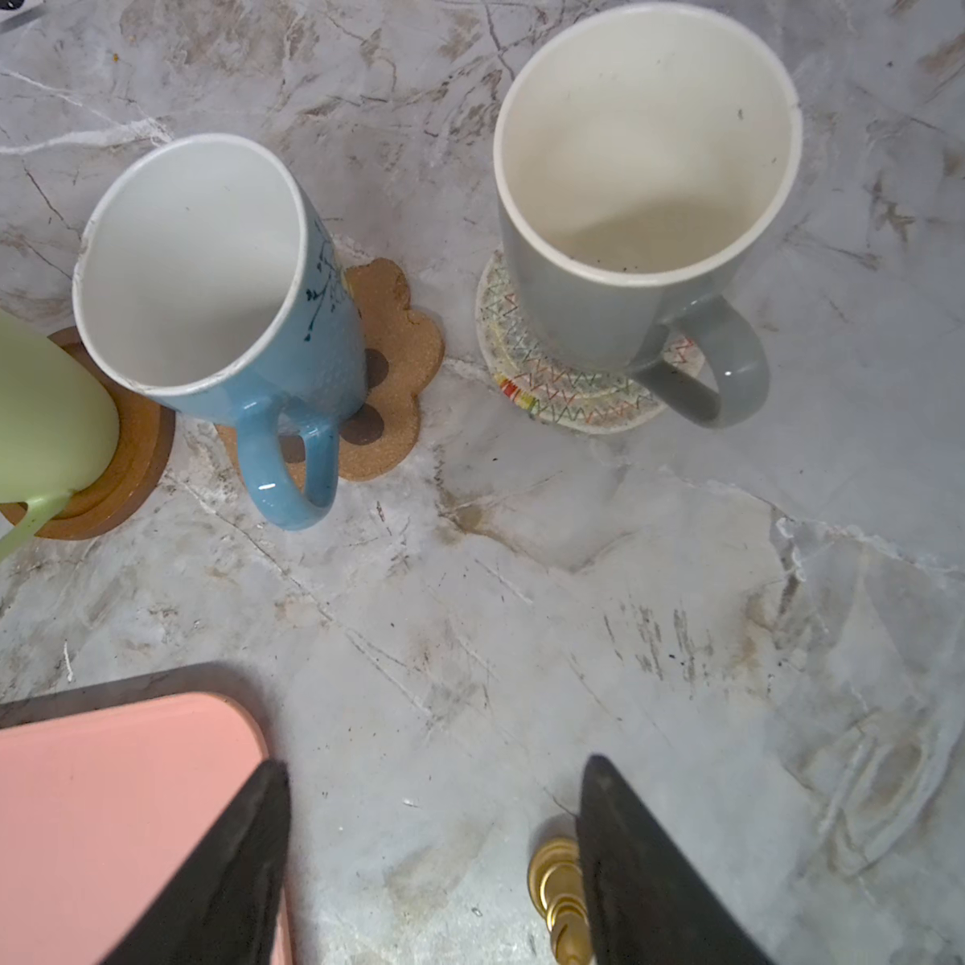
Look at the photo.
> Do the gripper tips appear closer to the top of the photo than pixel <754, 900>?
yes
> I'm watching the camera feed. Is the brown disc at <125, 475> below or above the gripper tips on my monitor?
above
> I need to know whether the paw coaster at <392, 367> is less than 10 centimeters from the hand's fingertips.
no
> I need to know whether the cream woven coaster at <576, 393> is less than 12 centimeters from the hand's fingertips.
no
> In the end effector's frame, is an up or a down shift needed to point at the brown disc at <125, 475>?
down
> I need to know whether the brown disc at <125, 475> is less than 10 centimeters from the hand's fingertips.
no
